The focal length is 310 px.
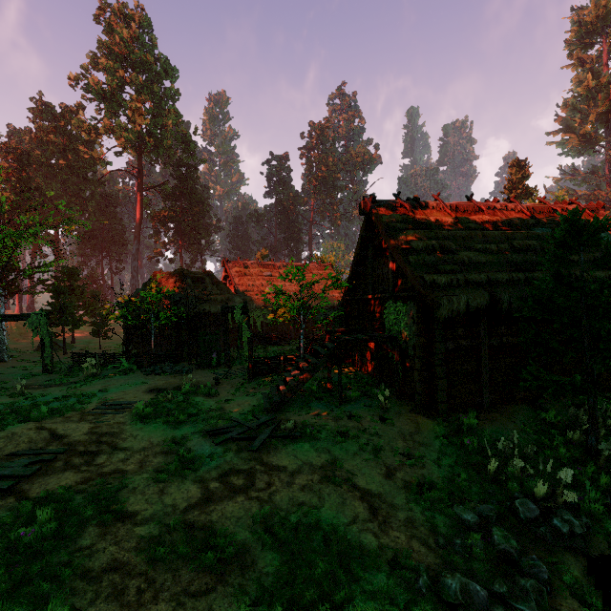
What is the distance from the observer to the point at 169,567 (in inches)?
176

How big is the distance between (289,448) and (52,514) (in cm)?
469

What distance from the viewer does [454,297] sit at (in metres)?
9.30

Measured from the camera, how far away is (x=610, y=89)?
57094 mm

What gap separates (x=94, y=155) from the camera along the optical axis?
46.6 meters

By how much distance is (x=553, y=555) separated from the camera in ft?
17.9

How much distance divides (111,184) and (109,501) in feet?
295

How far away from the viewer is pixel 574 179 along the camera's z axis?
72125mm

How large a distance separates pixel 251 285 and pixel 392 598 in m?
25.7

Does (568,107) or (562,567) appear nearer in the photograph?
(562,567)

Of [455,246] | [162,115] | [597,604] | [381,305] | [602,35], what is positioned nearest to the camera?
[597,604]

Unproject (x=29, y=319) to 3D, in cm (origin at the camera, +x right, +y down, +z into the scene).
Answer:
(-1587, 80, 1755)

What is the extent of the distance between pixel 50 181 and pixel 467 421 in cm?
7035

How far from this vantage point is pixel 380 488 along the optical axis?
6598mm

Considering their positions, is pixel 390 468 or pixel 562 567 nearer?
pixel 562 567

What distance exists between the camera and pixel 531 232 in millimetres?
12516

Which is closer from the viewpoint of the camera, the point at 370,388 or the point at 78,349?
the point at 370,388

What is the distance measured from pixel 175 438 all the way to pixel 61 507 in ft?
10.1

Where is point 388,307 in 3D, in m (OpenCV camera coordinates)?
(3.28, 0.09, 12.12)

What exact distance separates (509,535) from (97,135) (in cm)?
6551

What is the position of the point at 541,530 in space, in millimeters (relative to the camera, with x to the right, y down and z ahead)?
(4499, 4281, 5816)

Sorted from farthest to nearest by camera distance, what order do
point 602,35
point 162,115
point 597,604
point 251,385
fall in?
point 602,35 → point 162,115 → point 251,385 → point 597,604

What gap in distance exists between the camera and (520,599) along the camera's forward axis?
4.21 metres
